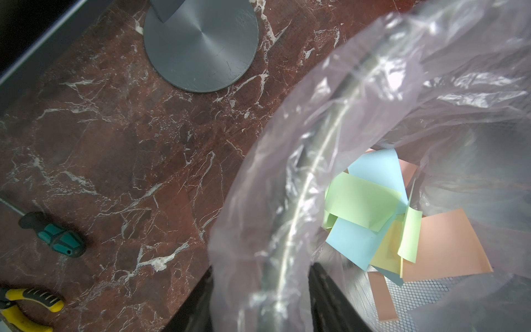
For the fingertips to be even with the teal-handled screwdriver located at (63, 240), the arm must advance 139 mm.
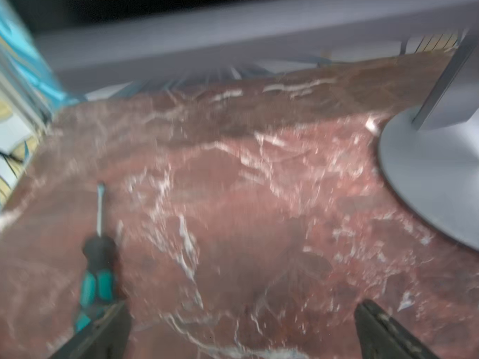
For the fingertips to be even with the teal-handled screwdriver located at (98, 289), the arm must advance 66 mm.
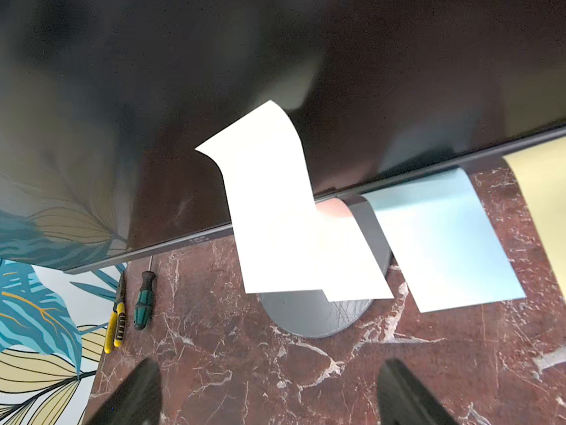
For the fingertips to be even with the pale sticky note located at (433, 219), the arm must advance 85 mm.
